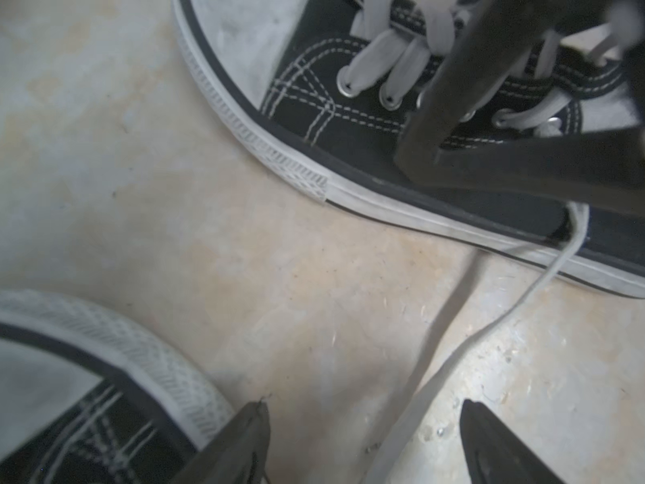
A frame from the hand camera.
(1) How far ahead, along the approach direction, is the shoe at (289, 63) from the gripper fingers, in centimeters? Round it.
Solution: 5 cm
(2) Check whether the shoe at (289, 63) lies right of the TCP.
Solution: no
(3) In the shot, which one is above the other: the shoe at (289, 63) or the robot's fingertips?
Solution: the shoe at (289, 63)
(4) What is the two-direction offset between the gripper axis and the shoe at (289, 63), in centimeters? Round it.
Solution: left: 2 cm, then up: 10 cm
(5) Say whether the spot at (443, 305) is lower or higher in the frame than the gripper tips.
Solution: higher
